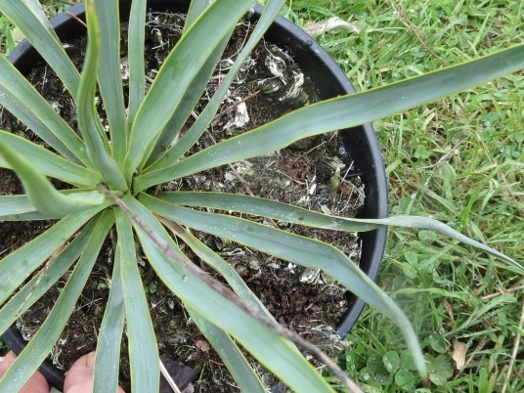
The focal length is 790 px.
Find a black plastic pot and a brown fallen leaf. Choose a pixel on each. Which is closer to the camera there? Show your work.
Black plastic pot: at (306, 62), depth ≈ 40.3 cm
Brown fallen leaf: at (329, 25), depth ≈ 48.3 cm
Compare the depths: 40.3 < 48.3
Closer to the camera: black plastic pot
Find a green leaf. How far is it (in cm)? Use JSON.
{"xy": [255, 33], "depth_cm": 33.0}
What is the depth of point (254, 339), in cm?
26.7
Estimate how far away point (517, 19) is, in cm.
51.3
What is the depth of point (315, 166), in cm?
40.8
